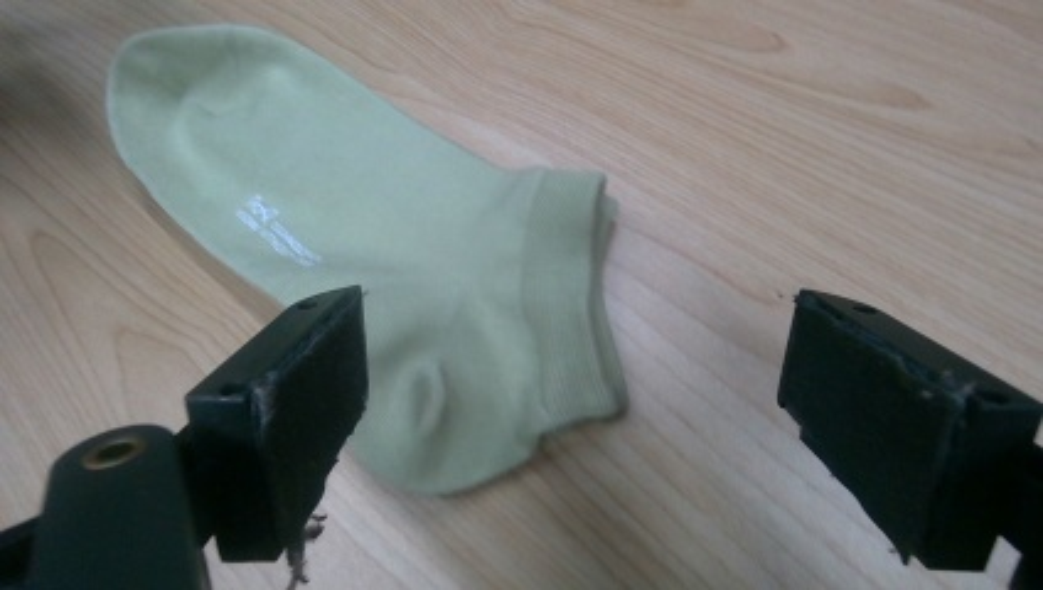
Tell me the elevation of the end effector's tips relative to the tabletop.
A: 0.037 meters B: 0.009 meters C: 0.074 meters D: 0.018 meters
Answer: A
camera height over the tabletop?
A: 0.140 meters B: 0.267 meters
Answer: A
